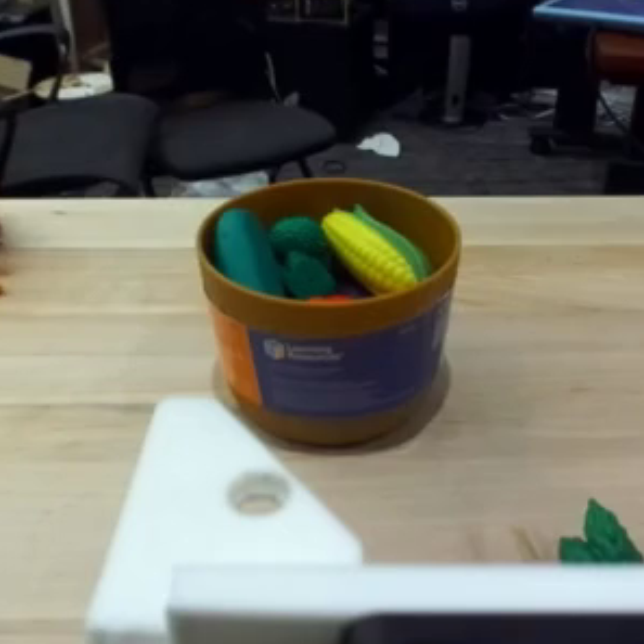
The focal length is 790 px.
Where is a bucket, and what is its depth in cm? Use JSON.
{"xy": [330, 363], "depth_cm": 37.7}
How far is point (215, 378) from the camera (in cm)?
46.7
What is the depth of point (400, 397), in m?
0.399
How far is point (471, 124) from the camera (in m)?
3.372
